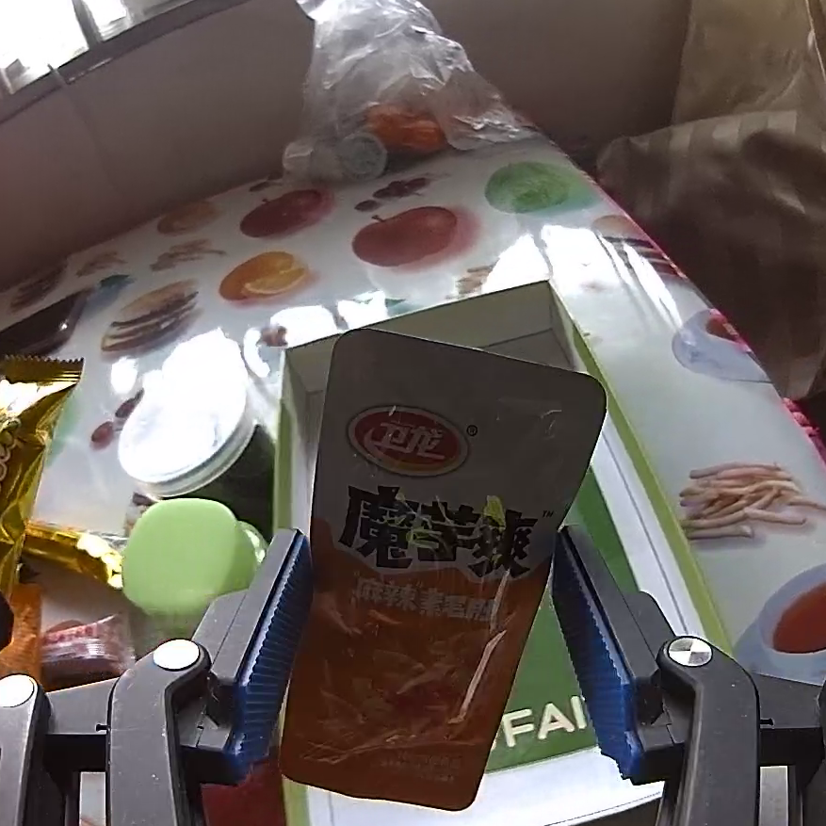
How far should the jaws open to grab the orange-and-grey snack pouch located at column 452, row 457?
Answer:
4.8 centimetres
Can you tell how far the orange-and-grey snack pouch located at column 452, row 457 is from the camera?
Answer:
11.0 centimetres
